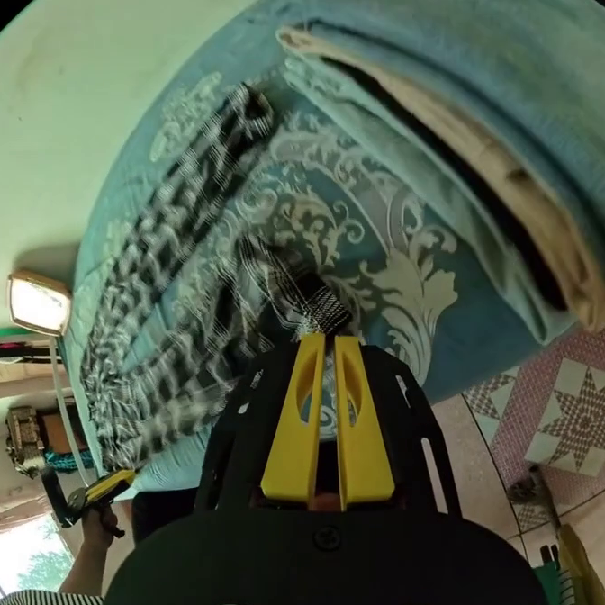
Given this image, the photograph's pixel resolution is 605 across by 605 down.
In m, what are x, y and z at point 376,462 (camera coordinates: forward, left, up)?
(0.058, -0.020, -0.043)

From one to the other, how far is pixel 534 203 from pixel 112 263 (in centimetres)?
71.7

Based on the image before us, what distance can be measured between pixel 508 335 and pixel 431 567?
0.173 metres

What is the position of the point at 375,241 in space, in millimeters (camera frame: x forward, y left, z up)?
(195, -57, 49)

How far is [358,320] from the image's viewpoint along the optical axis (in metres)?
0.198

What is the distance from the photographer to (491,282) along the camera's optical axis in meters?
0.145

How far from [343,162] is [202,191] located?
0.674ft

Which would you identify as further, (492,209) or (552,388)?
(552,388)

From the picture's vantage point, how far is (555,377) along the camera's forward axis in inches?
17.34

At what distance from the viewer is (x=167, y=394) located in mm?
351

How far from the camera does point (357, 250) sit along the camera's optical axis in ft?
0.664

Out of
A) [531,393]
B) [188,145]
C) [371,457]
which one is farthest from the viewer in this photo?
[531,393]

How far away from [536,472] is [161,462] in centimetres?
98.5

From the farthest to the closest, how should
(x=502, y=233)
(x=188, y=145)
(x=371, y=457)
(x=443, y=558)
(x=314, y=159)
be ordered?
(x=188, y=145), (x=314, y=159), (x=502, y=233), (x=371, y=457), (x=443, y=558)

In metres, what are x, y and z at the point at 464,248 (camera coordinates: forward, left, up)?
(0.155, -0.111, 0.042)

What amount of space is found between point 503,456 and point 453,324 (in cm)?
69.5

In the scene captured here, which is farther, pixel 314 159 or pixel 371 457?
pixel 314 159

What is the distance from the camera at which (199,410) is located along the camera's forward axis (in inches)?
11.73

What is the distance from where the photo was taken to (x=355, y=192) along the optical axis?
0.683ft

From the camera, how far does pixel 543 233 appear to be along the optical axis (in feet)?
0.276

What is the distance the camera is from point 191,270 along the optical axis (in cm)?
33.0

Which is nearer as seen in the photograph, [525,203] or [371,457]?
[371,457]

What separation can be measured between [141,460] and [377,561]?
61.9 cm
